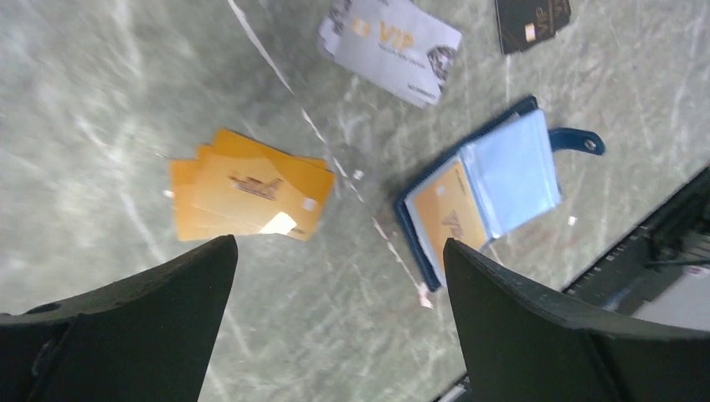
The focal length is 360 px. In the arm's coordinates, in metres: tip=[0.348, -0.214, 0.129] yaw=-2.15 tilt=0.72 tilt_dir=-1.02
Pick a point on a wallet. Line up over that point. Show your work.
Wallet: pixel (486, 188)
Where the gripper would land: (289, 190)
Error right in the image ≈ 0.166 m
Error up in the image ≈ -0.010 m
Image right, in the arm's axes = (cos(yaw), sin(yaw)) = (cos(-2.15), sin(-2.15)) = (-0.547, -0.837)
Image up, in the arm's axes = (-sin(yaw), cos(yaw)) = (0.837, -0.547)
Move = error right * image right + error up * image up = 0.166 * (-0.547, -0.837) + (-0.010) * (0.837, -0.547) = (-0.099, -0.133) m
Target = tip + move = (0.348, -0.214) + (-0.099, -0.133) = (0.249, -0.347) m
Distance to move = sqrt((-0.099)^2 + (-0.133)^2) = 0.166 m
Lined up before moving (within 0.02 m)? 0.166 >= 0.02, so no
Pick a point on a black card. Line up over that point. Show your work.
Black card: pixel (531, 18)
Where the gripper would land: (289, 190)
Error right in the image ≈ 0.193 m
Error up in the image ≈ 0.125 m
Image right, in the arm's axes = (cos(yaw), sin(yaw)) = (cos(-2.15), sin(-2.15)) = (-0.547, -0.837)
Image up, in the arm's axes = (-sin(yaw), cos(yaw)) = (0.837, -0.547)
Move = error right * image right + error up * image up = 0.193 * (-0.547, -0.837) + 0.125 * (0.837, -0.547) = (-0.001, -0.230) m
Target = tip + move = (0.348, -0.214) + (-0.001, -0.230) = (0.347, -0.444) m
Distance to move = sqrt((-0.001)^2 + (-0.230)^2) = 0.230 m
Lined up before moving (within 0.02 m)? 0.230 >= 0.02, so no
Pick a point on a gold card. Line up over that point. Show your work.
Gold card: pixel (445, 203)
Where the gripper would land: (289, 190)
Error right in the image ≈ 0.121 m
Error up in the image ≈ -0.017 m
Image right, in the arm's axes = (cos(yaw), sin(yaw)) = (cos(-2.15), sin(-2.15)) = (-0.547, -0.837)
Image up, in the arm's axes = (-sin(yaw), cos(yaw)) = (0.837, -0.547)
Move = error right * image right + error up * image up = 0.121 * (-0.547, -0.837) + (-0.017) * (0.837, -0.547) = (-0.080, -0.092) m
Target = tip + move = (0.348, -0.214) + (-0.080, -0.092) = (0.268, -0.306) m
Distance to move = sqrt((-0.080)^2 + (-0.092)^2) = 0.122 m
Lined up before moving (within 0.02 m)? 0.122 >= 0.02, so no
